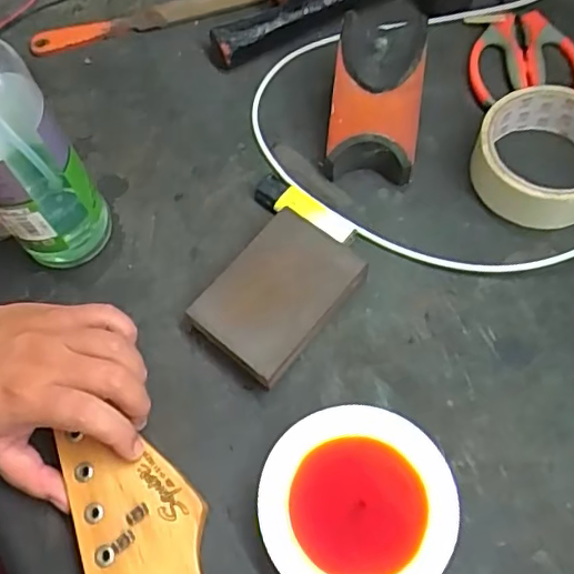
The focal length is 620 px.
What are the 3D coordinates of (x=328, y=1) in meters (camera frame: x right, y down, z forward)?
(0.033, -0.227, 0.493)

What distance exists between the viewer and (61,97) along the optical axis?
49.0cm

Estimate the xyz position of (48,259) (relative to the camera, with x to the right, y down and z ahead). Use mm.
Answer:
(-166, -19, 428)

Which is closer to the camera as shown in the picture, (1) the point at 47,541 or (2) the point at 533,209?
(1) the point at 47,541

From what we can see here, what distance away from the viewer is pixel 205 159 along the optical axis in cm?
46.4

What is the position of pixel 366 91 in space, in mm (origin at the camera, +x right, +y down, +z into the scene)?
(54, -132, 421)

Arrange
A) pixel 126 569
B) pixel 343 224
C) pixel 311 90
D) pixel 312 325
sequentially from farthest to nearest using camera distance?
pixel 311 90
pixel 343 224
pixel 312 325
pixel 126 569

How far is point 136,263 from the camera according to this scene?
43.9 cm

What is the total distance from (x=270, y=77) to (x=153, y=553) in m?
0.35

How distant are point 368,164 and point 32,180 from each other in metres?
0.23

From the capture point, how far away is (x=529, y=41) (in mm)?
481

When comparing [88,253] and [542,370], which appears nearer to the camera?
[542,370]

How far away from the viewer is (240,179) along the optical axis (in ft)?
1.50

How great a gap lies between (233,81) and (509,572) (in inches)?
15.27

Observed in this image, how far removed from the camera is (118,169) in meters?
0.47

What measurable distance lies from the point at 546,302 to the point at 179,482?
25.4 cm

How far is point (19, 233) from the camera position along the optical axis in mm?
386

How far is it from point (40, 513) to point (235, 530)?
0.12m

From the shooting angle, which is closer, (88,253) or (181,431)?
(181,431)

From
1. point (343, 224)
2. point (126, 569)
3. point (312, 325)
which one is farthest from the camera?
point (343, 224)

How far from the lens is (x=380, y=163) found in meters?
0.44

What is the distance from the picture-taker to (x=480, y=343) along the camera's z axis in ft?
1.30

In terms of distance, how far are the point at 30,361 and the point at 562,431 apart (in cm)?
31.3
